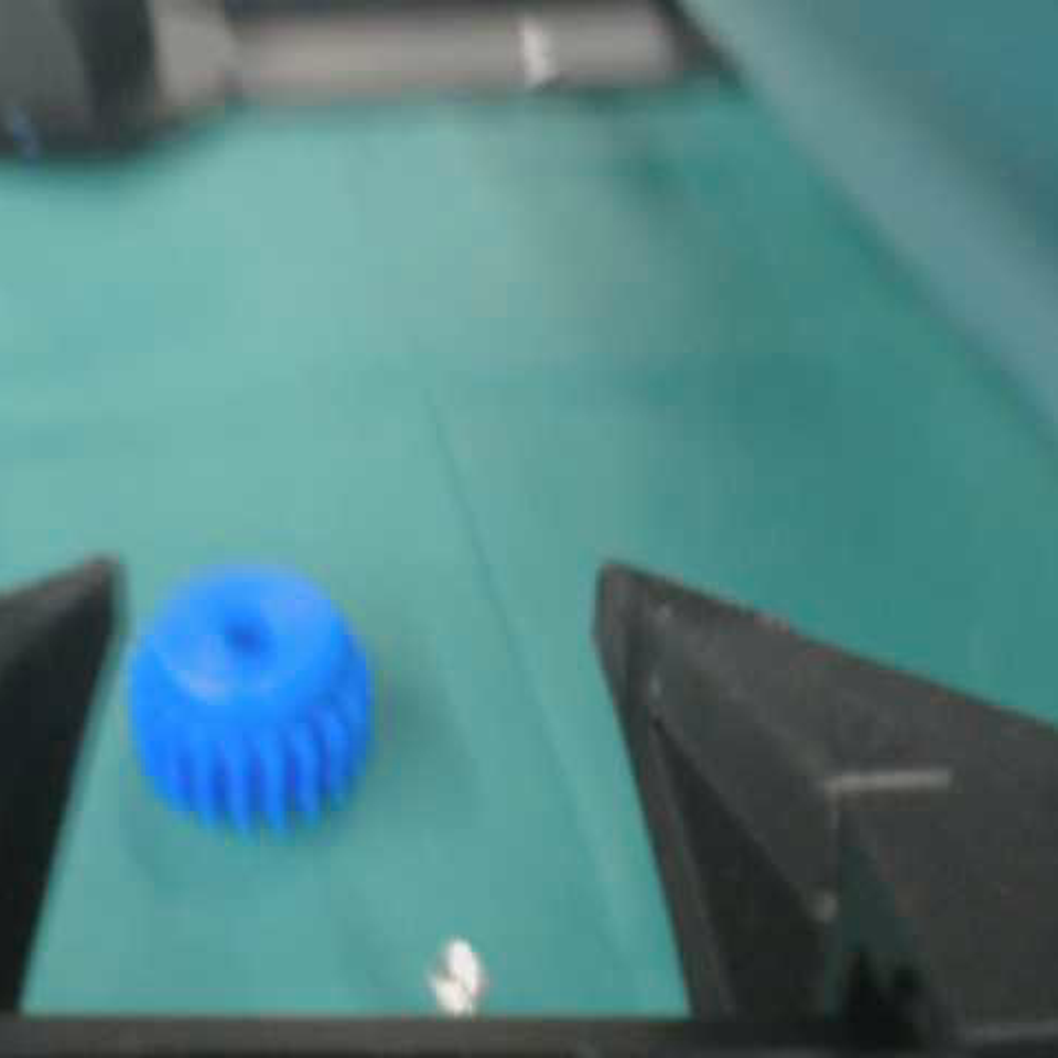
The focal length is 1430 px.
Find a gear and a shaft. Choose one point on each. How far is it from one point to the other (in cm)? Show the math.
Gear: pixel (250, 697), depth ≈ 35.8 cm
Shaft: pixel (459, 970), depth ≈ 30.5 cm
Difference in the image plane ≈ 7.2 cm
Depth difference = 35.8 - 30.5 = 5.3 cm
Straight-line distance = √(difference in the image plane² + depth difference²) = √(7.2² + 5.3²) = 8.9 cm
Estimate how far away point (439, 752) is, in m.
0.399
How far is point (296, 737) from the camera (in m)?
0.367
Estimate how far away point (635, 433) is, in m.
0.510
